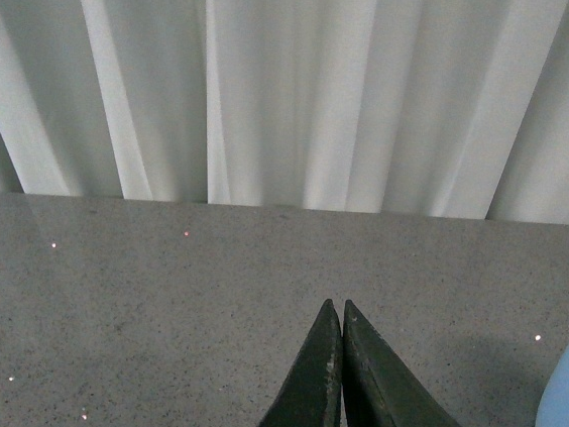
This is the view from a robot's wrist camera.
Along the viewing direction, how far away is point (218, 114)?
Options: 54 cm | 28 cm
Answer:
54 cm
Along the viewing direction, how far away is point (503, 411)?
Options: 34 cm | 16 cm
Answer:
34 cm
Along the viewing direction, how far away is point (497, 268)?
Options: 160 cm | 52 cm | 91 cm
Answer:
52 cm
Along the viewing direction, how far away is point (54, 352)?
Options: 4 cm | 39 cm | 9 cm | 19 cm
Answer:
39 cm
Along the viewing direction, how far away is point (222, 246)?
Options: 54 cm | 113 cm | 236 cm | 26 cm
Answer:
54 cm
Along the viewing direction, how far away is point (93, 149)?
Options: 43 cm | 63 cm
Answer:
63 cm
